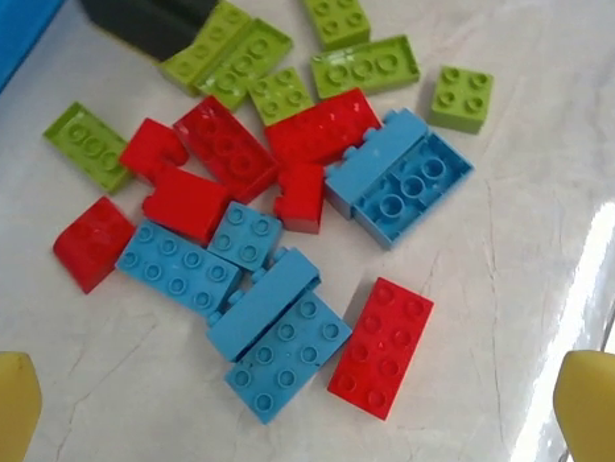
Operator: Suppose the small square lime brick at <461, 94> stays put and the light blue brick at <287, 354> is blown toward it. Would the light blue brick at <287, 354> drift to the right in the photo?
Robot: yes
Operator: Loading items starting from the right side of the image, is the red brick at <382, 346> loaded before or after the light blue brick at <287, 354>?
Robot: before
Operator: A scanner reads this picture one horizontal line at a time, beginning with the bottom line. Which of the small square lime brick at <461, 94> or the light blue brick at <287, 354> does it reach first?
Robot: the light blue brick
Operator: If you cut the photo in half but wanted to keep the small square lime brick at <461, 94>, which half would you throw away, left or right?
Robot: left
